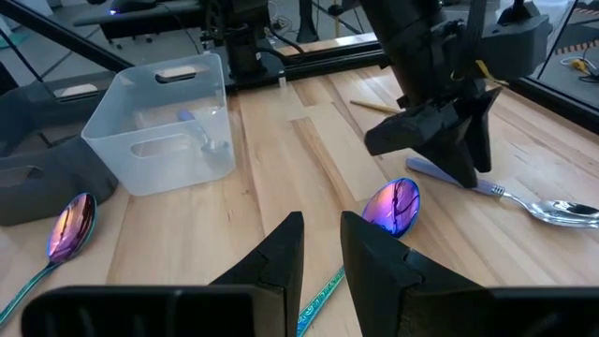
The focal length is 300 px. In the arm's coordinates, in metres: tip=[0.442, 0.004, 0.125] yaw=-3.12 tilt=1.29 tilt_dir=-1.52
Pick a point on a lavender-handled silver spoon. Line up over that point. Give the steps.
Lavender-handled silver spoon: at (556, 212)
Where the gripper would land: below the picture
Gap right in the picture: about 0.199 m
Gap up in the picture: about 0.108 m
Picture right, in the arm's axes = (cos(yaw), sin(yaw)) = (cos(-3.12), sin(-3.12)) = (-1.000, -0.022)
Picture up, in the arm's axes = (-sin(yaw), cos(yaw)) = (0.022, -1.000)
Move = gap right * picture right + gap up * picture up = 0.199 * (-1.000, -0.022) + 0.108 * (0.022, -1.000) = (-0.197, -0.112) m
Target = tip + move = (0.442, 0.004) + (-0.197, -0.112) = (0.245, -0.108) m
Length of the move = sqrt((-0.197)^2 + (-0.112)^2) = 0.227 m
Lined up before the move (within 0.02 m)? 0.227 >= 0.02, so no
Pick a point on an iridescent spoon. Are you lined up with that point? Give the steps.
Iridescent spoon: at (73, 227)
Where the gripper would land: below the picture
Gap right in the picture: about -0.231 m
Gap up in the picture: about 0.115 m
Picture right, in the arm's axes = (cos(yaw), sin(yaw)) = (cos(-3.12), sin(-3.12)) = (-1.000, -0.022)
Picture up, in the arm's axes = (-sin(yaw), cos(yaw)) = (0.022, -1.000)
Move = gap right * picture right + gap up * picture up = -0.231 * (-1.000, -0.022) + 0.115 * (0.022, -1.000) = (0.234, -0.110) m
Target = tip + move = (0.442, 0.004) + (0.234, -0.110) = (0.676, -0.106) m
Length of the move = sqrt(0.234^2 + (-0.110)^2) = 0.259 m
Lined up (within 0.02 m)? 0.259 >= 0.02, so no
